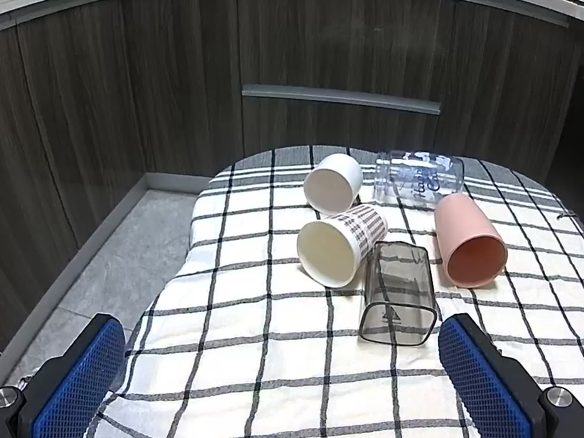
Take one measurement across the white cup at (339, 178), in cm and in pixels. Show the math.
Actual size ~ 8.3 cm
Opposite edges: (314, 207), (355, 160)
Apparent size = sqrt((355 - 314)**2 + (207 - 160)**2) = 62 px
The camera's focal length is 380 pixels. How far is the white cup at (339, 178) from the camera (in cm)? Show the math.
Distance = focal length * actual size / apparent size = 380 * 8.3 / 62 = 50.9 cm
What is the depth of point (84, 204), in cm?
102.6
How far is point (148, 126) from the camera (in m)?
1.25
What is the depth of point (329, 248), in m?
0.38
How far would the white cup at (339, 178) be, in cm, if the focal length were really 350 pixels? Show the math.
Distance = focal length * actual size / apparent size = 350 * 8.3 / 62 = 46.9 cm
